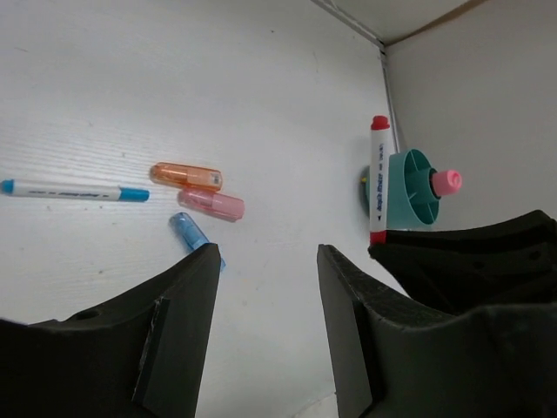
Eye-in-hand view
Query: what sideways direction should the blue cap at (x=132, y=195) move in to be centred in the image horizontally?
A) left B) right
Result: B) right
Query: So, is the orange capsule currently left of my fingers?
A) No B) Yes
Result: B) Yes
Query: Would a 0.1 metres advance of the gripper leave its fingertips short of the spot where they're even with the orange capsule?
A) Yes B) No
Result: A) Yes
